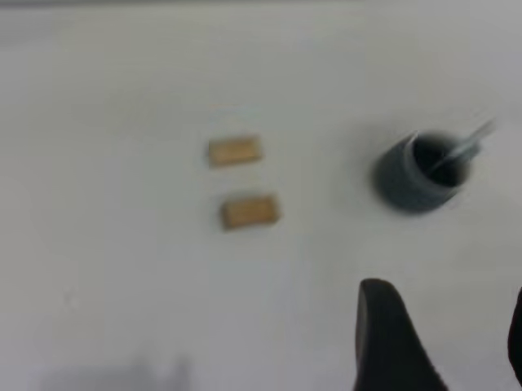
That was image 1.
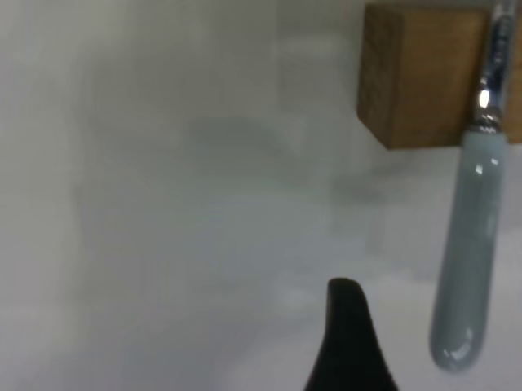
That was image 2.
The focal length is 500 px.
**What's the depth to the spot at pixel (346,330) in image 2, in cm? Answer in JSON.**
{"result_cm": 9.7}

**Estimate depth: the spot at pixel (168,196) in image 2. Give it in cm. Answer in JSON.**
{"result_cm": 16.4}

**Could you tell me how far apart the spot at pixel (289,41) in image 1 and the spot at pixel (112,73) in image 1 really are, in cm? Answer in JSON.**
{"result_cm": 24.2}

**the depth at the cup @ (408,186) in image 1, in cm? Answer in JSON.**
{"result_cm": 58.9}

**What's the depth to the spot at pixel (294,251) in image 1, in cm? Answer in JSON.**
{"result_cm": 58.8}

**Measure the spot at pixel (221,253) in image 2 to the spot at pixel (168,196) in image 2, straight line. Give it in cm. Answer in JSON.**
{"result_cm": 2.8}

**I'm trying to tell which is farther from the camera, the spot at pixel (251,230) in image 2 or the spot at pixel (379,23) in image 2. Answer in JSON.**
{"result": "spot at pixel (251,230) in image 2"}

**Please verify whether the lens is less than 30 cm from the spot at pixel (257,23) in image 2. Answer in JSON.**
{"result": true}

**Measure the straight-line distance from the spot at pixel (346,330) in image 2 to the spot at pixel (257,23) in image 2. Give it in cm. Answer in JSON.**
{"result_cm": 9.3}

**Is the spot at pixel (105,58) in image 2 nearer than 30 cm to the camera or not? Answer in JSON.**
{"result": true}

